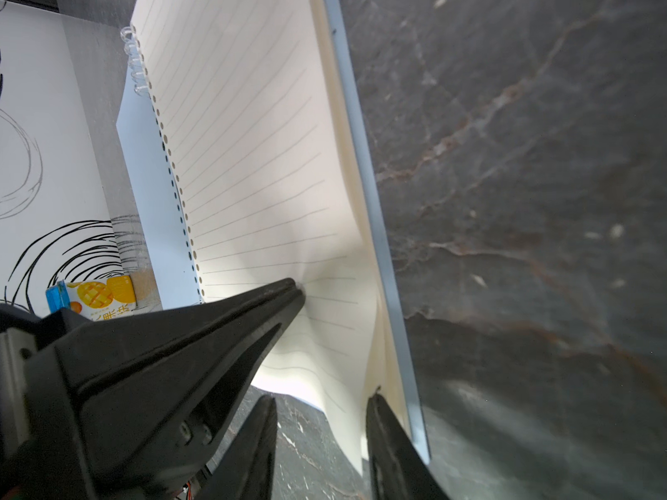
| the page at column 230, row 56 lateral displacement (meters; use signs: + is left) | 0.042 |
| the page at column 230, row 56 above/below tool axis (wrist cam) (meters; use signs: + is up) | 0.104 |
| range to the page at column 230, row 56 (meters) | 0.127 |
